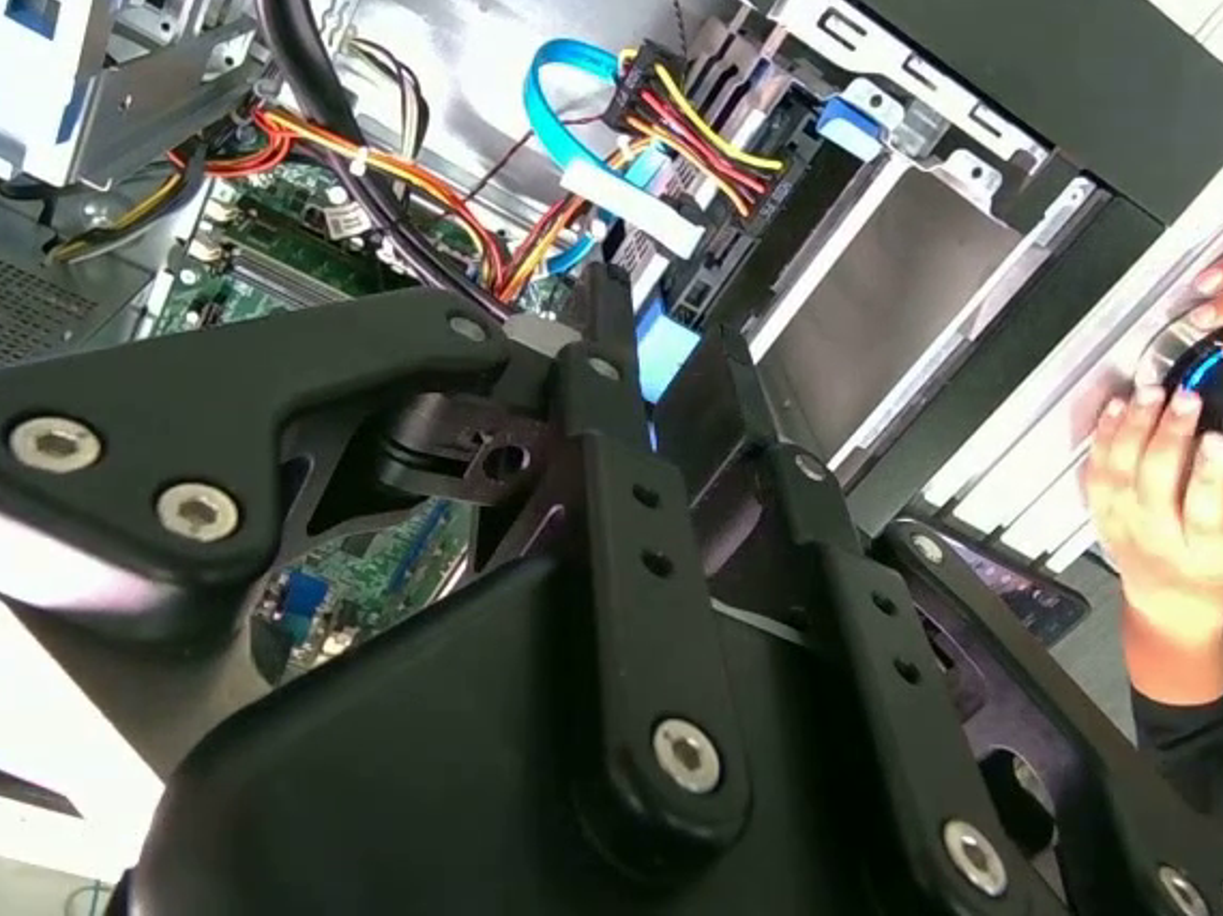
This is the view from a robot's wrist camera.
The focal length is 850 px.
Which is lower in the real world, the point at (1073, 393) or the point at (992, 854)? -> the point at (1073, 393)
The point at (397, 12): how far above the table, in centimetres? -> 0 centimetres
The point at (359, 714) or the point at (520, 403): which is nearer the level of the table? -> the point at (520, 403)
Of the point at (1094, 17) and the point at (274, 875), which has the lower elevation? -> the point at (1094, 17)
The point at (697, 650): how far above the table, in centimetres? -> 33 centimetres
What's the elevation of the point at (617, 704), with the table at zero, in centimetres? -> 33 centimetres
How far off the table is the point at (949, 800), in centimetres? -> 34 centimetres
